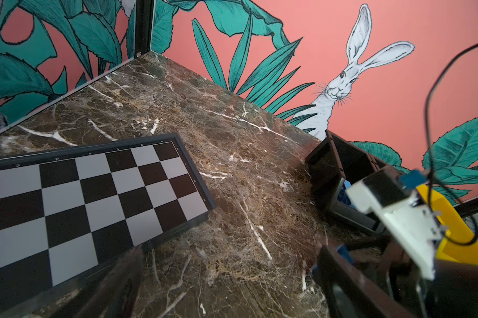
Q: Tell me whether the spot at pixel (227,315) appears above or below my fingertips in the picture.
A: below
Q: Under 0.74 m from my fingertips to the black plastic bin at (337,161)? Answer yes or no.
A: yes
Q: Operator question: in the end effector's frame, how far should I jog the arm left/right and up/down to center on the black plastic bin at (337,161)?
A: 0.207 m to the right, 0.075 m down
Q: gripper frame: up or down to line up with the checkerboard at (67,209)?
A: down
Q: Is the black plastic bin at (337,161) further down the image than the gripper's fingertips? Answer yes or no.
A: no
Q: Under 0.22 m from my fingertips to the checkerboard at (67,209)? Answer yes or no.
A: yes
